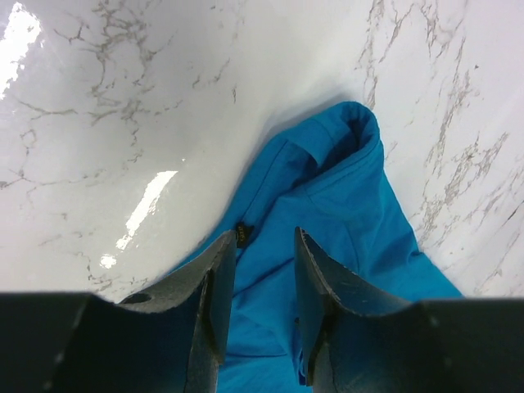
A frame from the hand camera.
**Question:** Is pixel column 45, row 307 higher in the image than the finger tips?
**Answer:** No.

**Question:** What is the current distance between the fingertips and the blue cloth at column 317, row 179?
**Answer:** About 6.1 cm.

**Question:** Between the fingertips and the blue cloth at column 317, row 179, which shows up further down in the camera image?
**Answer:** The fingertips.

